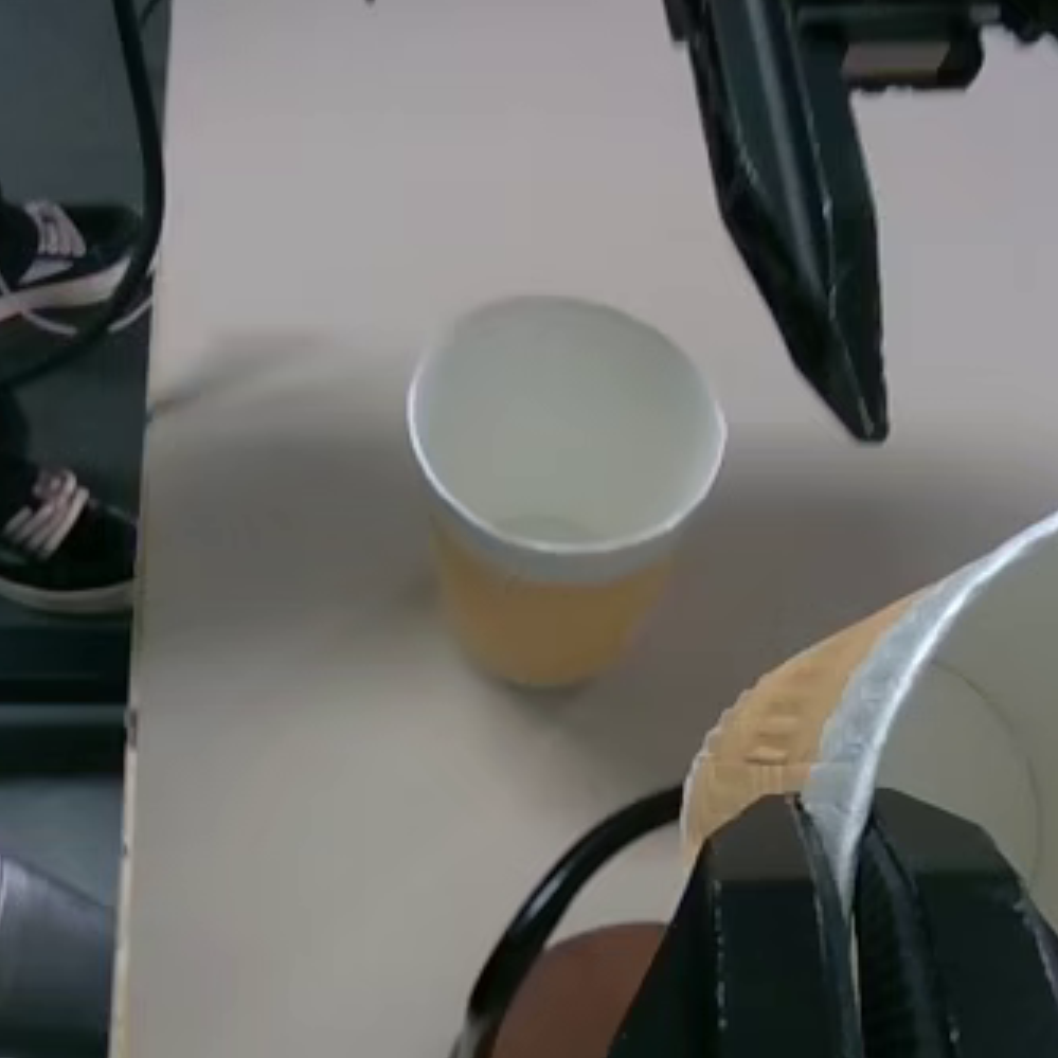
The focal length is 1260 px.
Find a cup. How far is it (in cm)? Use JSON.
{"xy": [563, 424], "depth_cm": 33.6}
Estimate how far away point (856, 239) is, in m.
0.171
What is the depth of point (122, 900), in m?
0.315
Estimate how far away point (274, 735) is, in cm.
33.9
